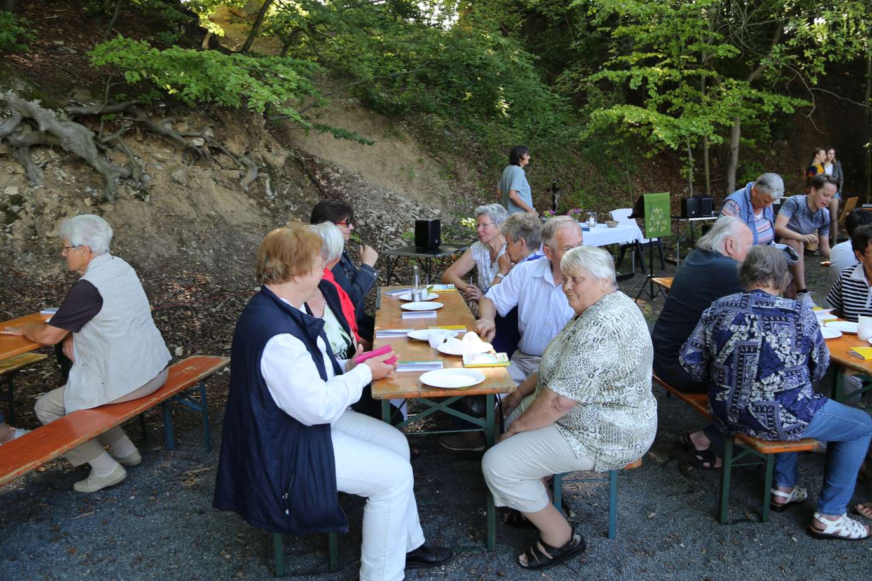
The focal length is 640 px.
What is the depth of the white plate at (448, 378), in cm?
266.2
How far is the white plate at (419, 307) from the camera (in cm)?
397.7
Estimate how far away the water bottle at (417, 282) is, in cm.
418.4
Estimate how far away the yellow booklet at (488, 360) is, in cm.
290.0
